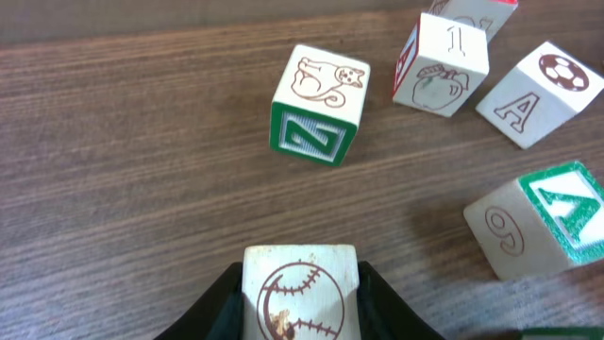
For the green-faced cube seen at (x=322, y=90) to have a larger x coordinate than the stray cube seen at (x=444, y=60), which way must the x-axis increase across the image: left or right? Format: JSON
Answer:
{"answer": "left"}
Camera's view: is rightward or leftward the way to push the stray cube seen at (x=444, y=60) so it ends up touching the green-faced cube seen at (x=322, y=90)? Format: JSON
Answer:
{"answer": "leftward"}
If you crop this photo from the bottom edge upward, is the stray cube seen at (x=444, y=60) the last of the two to be cut away, compared with the pale cube seen at (x=300, y=278)? Format: JSON
Answer:
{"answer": "yes"}
